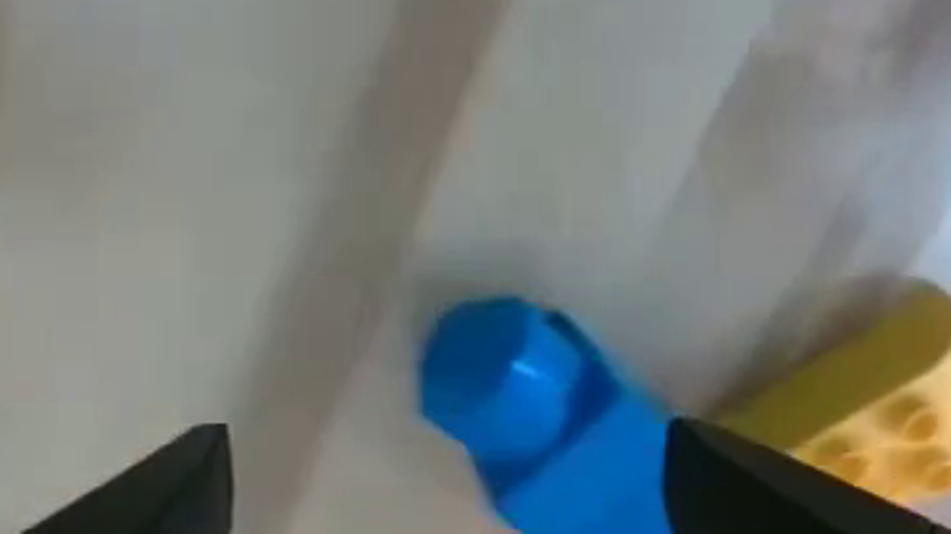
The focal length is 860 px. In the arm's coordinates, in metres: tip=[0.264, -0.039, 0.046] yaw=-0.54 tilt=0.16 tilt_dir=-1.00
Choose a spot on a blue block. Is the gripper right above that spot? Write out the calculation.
Blue block: pixel (529, 395)
Spot straight below the gripper: (397, 292)
Error right in the picture ≈ 0.019 m
Error up in the picture ≈ -0.008 m
Picture right, in the arm's axes = (cos(yaw), sin(yaw)) = (cos(-0.54), sin(-0.54)) = (0.858, -0.514)
Picture up, in the arm's axes = (-sin(yaw), cos(yaw)) = (0.514, 0.858)
Move = error right * picture right + error up * picture up = 0.019 * (0.858, -0.514) + (-0.008) * (0.514, 0.858) = (0.012, -0.017) m
New position = tip + move = (0.264, -0.039) + (0.012, -0.017) = (0.276, -0.056) m
Distance to move = sqrt(0.012^2 + (-0.017)^2) = 0.021 m
Lined up (within 0.02 m)? 0.021 >= 0.02, so no
